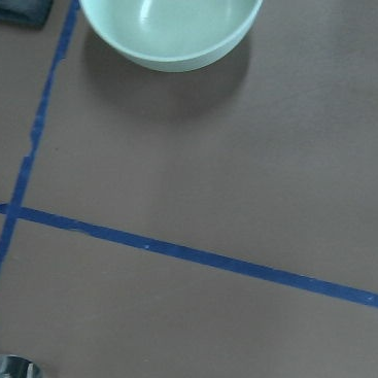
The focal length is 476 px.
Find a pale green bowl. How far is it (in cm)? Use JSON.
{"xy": [169, 30], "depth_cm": 37.8}
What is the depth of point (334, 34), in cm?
37.1
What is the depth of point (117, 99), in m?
0.383
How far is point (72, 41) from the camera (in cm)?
39.3
